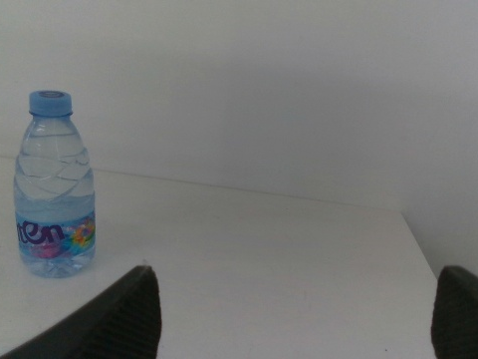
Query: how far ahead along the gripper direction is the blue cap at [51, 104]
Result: It's 26.2cm.
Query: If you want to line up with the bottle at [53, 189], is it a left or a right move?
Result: Left for the bottle at [53, 189].
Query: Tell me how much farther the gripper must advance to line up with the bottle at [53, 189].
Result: Roughly 25.2cm.
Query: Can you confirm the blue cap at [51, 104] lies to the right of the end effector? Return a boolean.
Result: False
